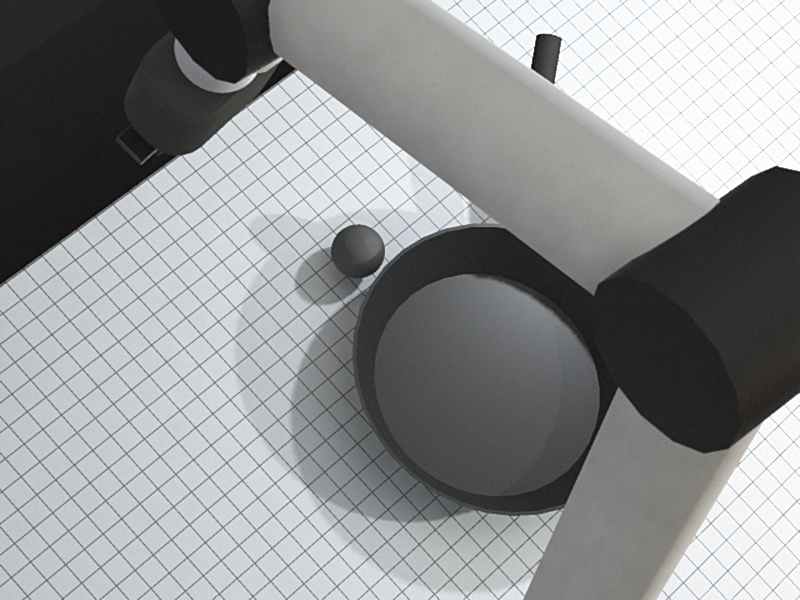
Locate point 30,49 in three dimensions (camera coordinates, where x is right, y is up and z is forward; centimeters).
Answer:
(-31.5, 21.4, 168.0)

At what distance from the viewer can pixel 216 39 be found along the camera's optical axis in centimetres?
101.3

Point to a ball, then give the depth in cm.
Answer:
[358,251], 153.2 cm

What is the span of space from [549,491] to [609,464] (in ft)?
1.86

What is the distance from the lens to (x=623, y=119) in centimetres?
168.5

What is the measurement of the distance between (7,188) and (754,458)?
79.0cm

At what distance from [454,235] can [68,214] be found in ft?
2.40

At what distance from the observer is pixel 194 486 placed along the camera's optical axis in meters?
1.47

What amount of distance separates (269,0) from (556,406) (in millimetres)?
654

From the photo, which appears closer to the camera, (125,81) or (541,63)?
(541,63)

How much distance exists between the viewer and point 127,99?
116.9cm

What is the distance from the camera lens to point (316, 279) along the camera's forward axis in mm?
1560

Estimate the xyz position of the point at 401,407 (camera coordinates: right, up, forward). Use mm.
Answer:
(1, -84, 1533)

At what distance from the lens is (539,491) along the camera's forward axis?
5.020 feet

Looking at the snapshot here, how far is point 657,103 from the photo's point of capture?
170.0 cm

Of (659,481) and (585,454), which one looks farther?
(585,454)

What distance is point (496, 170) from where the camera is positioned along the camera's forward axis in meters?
0.90

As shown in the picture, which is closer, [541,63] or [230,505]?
[230,505]
